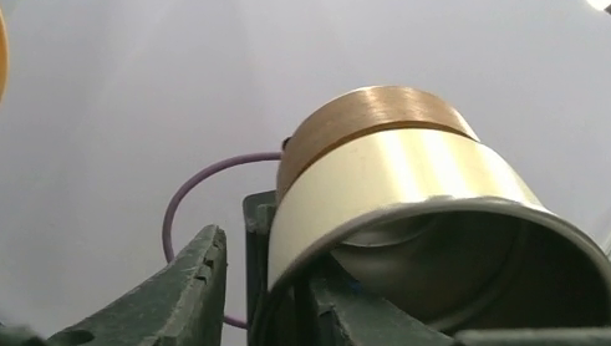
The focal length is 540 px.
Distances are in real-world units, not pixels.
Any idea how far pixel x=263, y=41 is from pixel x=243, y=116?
5 inches
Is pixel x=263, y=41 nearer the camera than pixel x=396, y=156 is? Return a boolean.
false
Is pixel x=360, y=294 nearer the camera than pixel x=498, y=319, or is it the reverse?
pixel x=360, y=294
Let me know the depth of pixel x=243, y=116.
34 inches
